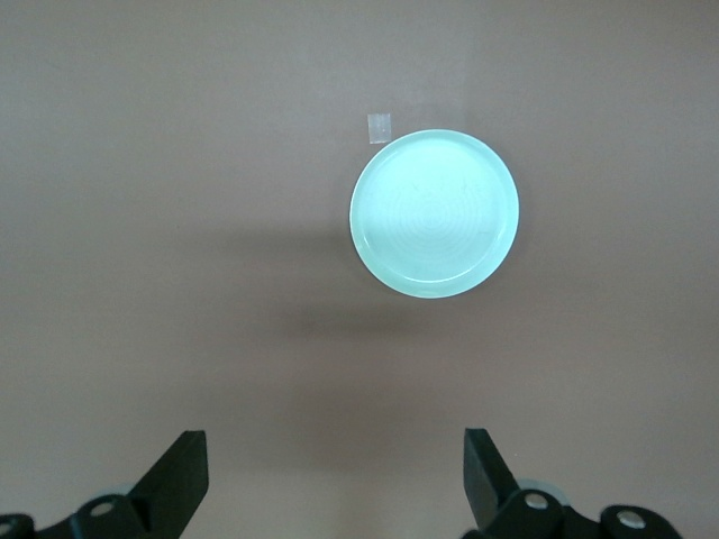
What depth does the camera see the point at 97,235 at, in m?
0.495 metres
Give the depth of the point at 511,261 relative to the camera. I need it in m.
0.503 metres
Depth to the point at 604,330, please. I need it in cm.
52.4 centimetres
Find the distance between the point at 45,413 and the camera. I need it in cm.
55.8 centimetres
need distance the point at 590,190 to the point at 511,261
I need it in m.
0.114 metres
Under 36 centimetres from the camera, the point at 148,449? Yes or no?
No
